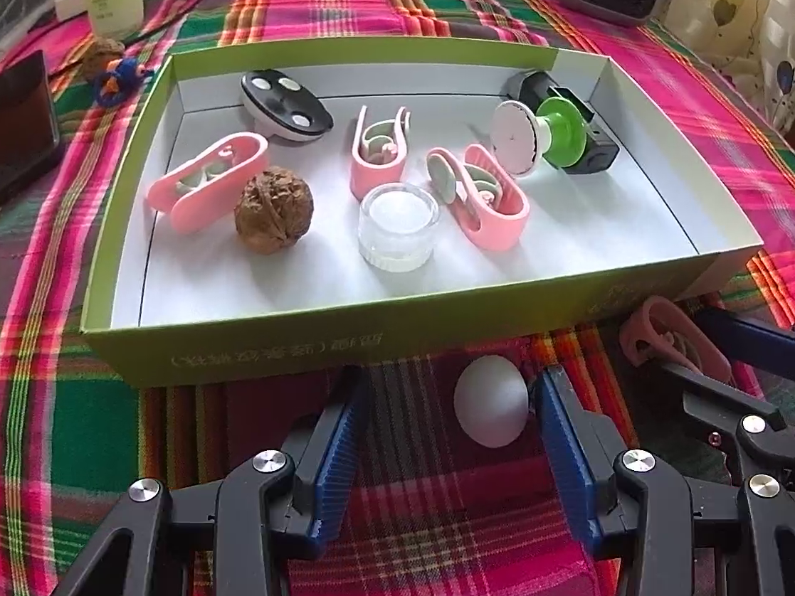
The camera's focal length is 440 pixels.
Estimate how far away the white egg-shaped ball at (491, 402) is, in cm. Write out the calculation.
Physical size ≈ 2.8 cm
Edge pixels: (487, 354), (496, 448)
Size in pixels = √((496 - 487)² + (448 - 354)²) = 94 px
Distance = focal length · physical size / size in pixels = 440 · 2.8 / 94 = 13.1 cm
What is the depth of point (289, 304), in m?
0.14
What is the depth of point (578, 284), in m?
0.12
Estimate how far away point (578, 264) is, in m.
0.17
